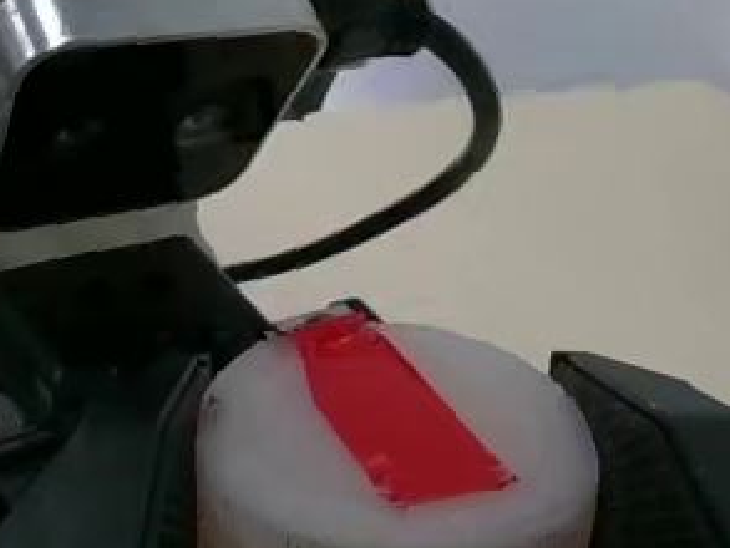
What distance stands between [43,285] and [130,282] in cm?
1.4

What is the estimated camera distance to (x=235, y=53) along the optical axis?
0.119 meters

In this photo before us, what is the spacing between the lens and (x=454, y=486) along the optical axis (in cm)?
8.2

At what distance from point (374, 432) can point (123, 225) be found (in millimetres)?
84

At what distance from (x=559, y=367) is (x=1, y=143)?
0.069 metres

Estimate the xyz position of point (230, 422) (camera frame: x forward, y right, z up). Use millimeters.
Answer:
(89, -12, -14)

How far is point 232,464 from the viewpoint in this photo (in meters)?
0.084

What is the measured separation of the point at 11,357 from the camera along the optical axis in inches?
5.53

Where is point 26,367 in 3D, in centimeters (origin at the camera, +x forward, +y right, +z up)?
(13.7, -4.9, -1.4)

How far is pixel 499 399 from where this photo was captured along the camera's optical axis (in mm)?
93

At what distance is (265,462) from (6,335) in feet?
0.241

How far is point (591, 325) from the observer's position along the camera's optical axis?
51.9 cm

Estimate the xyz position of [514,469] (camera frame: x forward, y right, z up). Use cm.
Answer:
(8.5, 1.3, -1.7)

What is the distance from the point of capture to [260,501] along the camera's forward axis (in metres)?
0.081

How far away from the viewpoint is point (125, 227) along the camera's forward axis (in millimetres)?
159

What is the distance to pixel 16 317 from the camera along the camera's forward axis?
141 millimetres

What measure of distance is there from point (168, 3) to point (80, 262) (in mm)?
57
